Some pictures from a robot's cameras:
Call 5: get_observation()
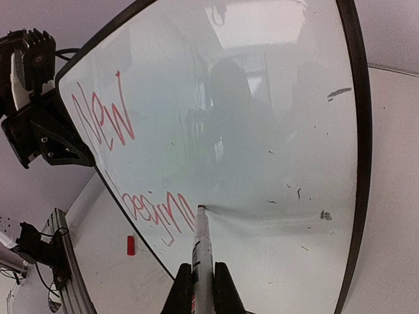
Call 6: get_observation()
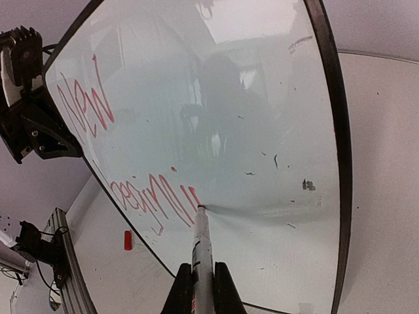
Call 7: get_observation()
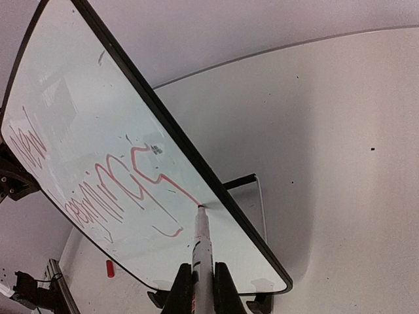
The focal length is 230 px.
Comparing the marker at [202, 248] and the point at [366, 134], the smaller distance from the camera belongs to the marker at [202, 248].
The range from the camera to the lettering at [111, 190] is one hundred sixty-four millimetres.
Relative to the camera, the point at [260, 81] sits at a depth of four hundred eight millimetres.
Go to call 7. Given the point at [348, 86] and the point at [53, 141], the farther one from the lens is the point at [348, 86].
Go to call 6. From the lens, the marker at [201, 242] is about one hundred nine millimetres away.
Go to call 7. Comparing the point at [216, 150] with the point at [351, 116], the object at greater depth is the point at [216, 150].
